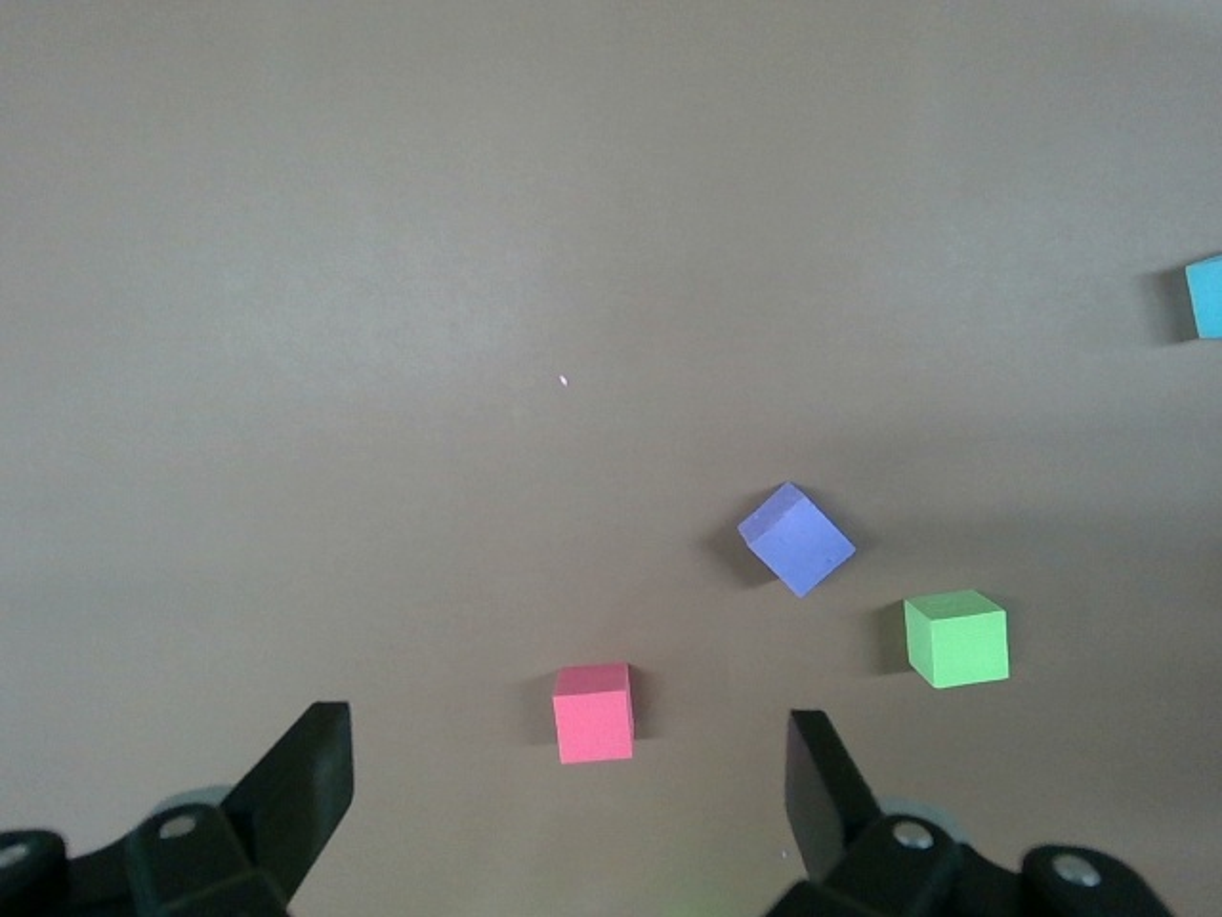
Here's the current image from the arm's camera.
(1) If this photo were flipped upside down, would the pink block at column 592, row 698 appear below the blue block at column 791, row 535?
A: no
B: yes
Solution: A
(2) If a printer prints this photo starting from its top edge, which of the blue block at column 791, row 535 or the pink block at column 592, row 698 gets printed first?
A: the pink block
B: the blue block
Solution: B
(3) If this shot were displayed mirrored, like a selfie preview, is the pink block at column 592, row 698 on the left or right of the green block at column 957, row 629?
A: left
B: right
Solution: B
(4) Which way, left or right in the camera view, would the green block at column 957, row 629 need to slide to close the horizontal gap with the pink block at column 592, row 698?
A: right
B: left
Solution: B
